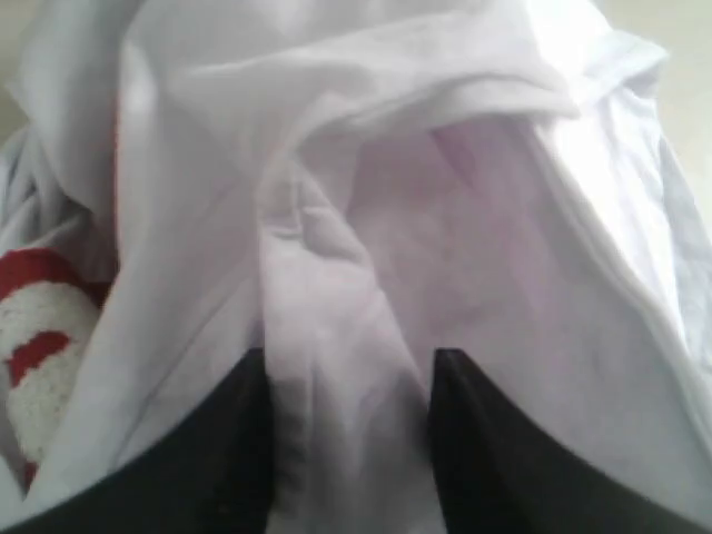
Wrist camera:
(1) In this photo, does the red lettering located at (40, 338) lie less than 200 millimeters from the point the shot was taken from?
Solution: Yes
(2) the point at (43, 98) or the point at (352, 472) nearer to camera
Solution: Pretty sure it's the point at (352, 472).
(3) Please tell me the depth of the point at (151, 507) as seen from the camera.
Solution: 62 millimeters, roughly.
